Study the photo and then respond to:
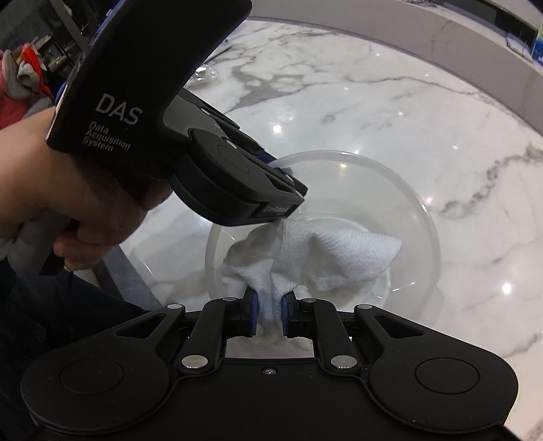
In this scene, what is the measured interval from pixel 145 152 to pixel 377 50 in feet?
1.727

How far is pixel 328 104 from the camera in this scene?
1.095 ft

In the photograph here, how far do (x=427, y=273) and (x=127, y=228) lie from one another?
0.256m

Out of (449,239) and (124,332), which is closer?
(124,332)

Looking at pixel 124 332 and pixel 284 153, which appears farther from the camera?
pixel 284 153

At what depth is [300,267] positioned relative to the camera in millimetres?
129

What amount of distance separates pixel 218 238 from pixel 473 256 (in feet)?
0.928

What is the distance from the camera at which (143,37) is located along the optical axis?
0.163 ft

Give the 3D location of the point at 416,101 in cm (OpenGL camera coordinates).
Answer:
(22.6, 19.7, -31.2)

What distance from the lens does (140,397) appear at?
0.040m

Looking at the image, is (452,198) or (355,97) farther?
(355,97)

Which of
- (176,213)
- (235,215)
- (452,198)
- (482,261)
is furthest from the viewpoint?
(176,213)

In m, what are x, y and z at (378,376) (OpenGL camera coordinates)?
(0.025, -0.035, -0.048)

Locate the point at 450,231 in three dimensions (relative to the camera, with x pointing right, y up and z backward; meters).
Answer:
(0.197, -0.004, -0.227)

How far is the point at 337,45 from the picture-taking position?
16.22 inches

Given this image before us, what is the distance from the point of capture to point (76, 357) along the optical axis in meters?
0.046

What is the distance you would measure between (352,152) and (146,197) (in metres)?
0.248

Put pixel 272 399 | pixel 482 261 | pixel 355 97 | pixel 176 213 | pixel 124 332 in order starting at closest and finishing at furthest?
1. pixel 272 399
2. pixel 124 332
3. pixel 482 261
4. pixel 176 213
5. pixel 355 97

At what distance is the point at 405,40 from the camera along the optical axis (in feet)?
3.247

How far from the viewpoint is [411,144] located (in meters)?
0.281

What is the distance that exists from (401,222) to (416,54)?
1432mm

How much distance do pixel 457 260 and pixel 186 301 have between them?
292 mm

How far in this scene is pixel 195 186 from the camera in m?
0.093
